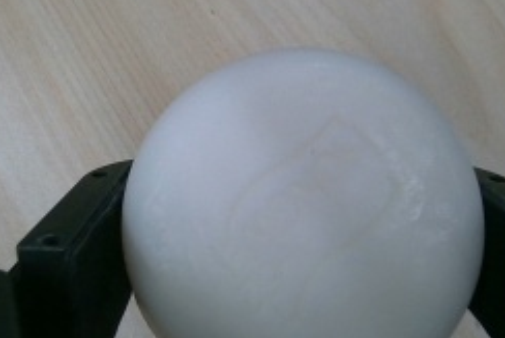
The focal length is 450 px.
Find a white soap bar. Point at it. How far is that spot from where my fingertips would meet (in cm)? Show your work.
Where the fingertips would meet: pixel (281, 181), depth ≈ 11.2 cm
White soap bar: pixel (305, 218), depth ≈ 6.8 cm
Ahead = object depth - fingertip depth = 6.8 - 11.2 = -4.4 cm
Right of the fingertips ≈ 0.0 cm
Down from the fingertips ≈ 0.3 cm
Distance = √(ahead² + right² + down²) = √((-4.4)² + 0.0² + 0.3²) = 4.4 cm
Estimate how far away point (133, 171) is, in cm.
7.8
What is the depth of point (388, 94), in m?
0.074
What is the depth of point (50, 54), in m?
0.144
